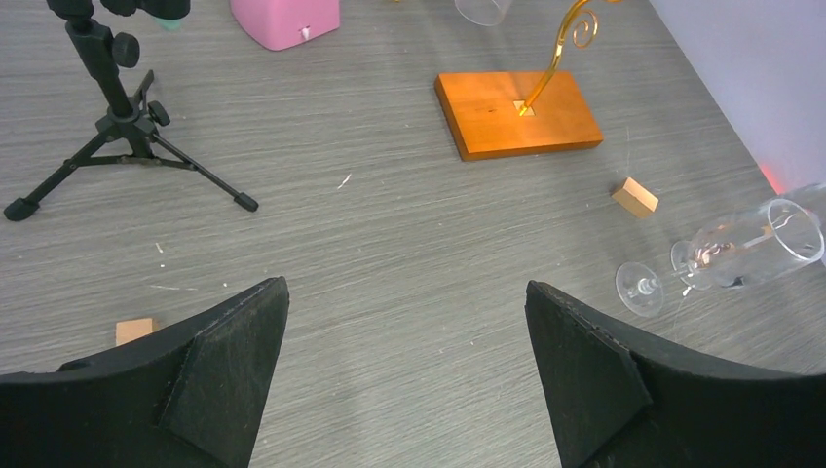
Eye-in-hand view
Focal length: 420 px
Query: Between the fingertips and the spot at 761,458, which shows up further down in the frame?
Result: The spot at 761,458 is further down in the frame.
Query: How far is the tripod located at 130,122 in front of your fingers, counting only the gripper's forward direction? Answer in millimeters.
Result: 205 mm from the fingertips.
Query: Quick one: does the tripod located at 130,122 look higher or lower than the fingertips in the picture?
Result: In the picture, the tripod located at 130,122 appears higher than the fingertips.
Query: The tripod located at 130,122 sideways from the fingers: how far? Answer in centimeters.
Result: Looks like 22.5 cm to the left.
